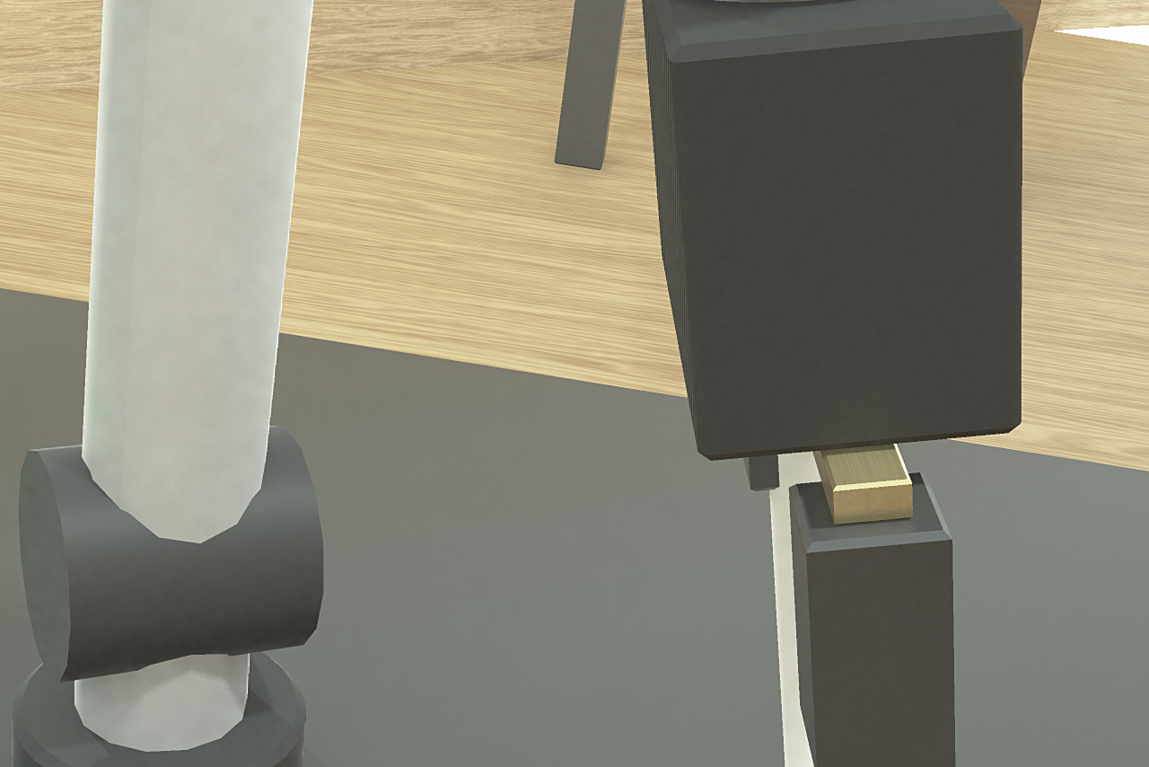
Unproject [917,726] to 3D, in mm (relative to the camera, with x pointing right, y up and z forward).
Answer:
(47, -47, 269)

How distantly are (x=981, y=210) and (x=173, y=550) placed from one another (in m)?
0.518

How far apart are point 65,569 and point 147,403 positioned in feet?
0.231

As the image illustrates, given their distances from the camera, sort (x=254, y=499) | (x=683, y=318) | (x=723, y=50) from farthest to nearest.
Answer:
1. (x=254, y=499)
2. (x=683, y=318)
3. (x=723, y=50)

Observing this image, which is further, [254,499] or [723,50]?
[254,499]

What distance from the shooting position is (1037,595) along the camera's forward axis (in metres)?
1.035

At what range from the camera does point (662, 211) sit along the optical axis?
0.316m

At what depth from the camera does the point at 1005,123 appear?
248 millimetres

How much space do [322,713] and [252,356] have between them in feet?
0.740

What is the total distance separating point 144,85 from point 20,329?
571 mm

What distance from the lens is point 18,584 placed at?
923 millimetres

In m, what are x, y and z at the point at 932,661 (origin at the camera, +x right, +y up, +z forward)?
(0.048, -0.038, 0.264)

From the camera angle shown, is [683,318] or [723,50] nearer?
[723,50]

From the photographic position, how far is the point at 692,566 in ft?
3.337

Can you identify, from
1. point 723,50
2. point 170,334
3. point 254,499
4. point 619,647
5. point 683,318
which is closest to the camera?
point 723,50

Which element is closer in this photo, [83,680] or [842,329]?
[842,329]

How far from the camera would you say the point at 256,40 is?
2.070 ft

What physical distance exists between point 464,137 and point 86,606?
3.146 m

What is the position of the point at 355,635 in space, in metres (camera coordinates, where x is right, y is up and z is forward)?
(-0.103, -0.119, 0.920)

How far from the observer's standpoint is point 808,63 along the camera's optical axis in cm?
24.4

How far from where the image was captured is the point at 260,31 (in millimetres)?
630

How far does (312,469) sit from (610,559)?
17.3cm

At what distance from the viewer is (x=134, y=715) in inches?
29.90
